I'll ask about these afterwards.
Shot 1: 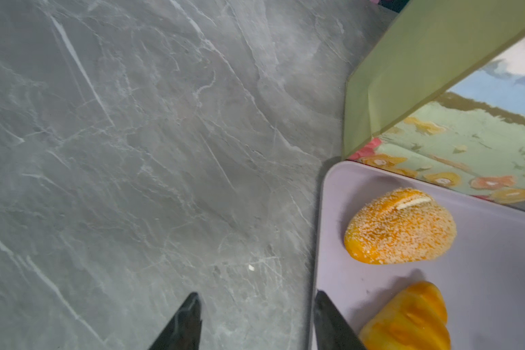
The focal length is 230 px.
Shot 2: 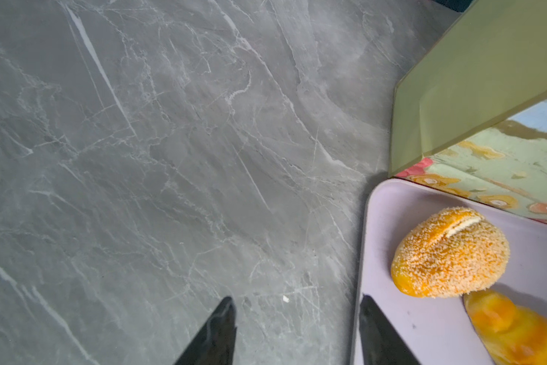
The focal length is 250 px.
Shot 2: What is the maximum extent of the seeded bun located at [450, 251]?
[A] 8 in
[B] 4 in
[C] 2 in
[B] 4 in
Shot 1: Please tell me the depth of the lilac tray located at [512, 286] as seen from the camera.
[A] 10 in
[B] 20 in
[A] 10 in
